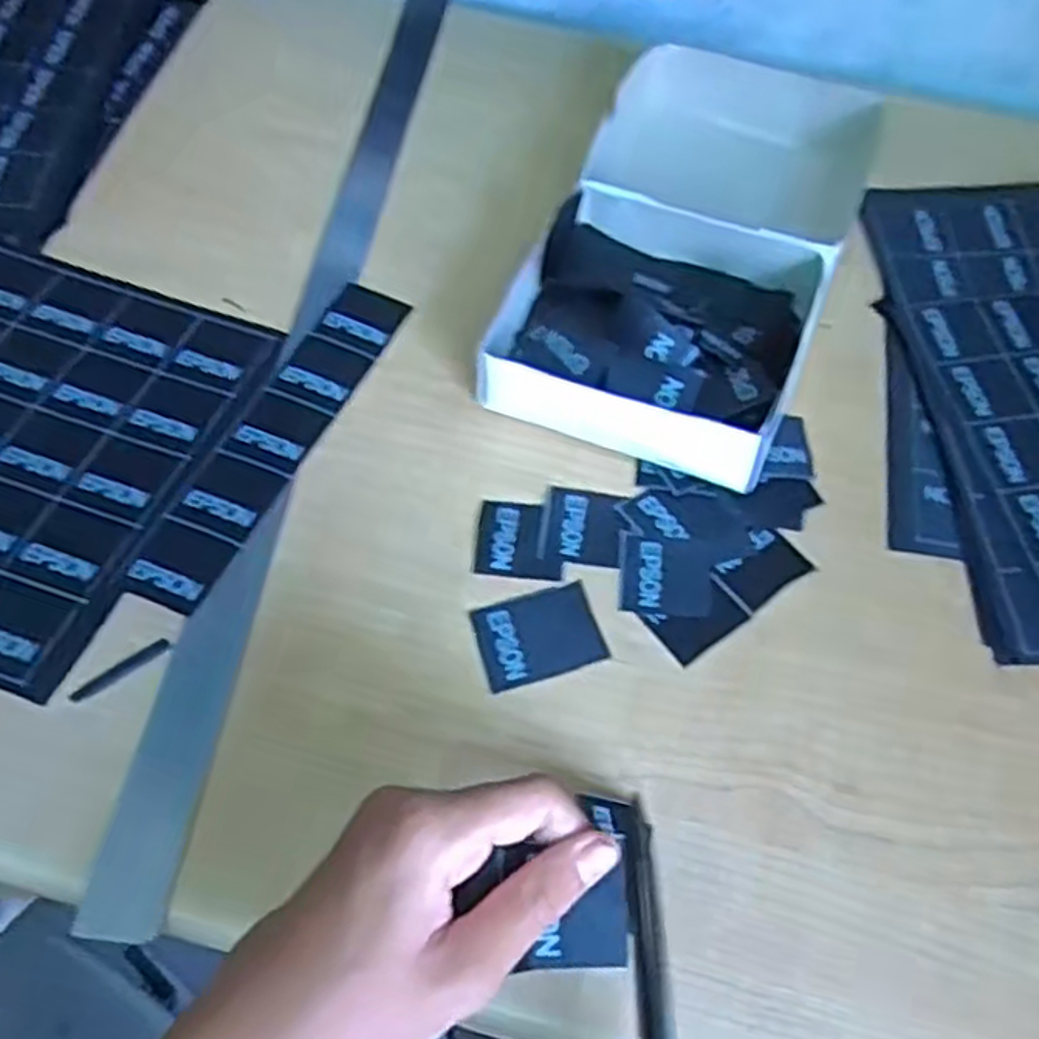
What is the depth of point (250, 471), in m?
0.443
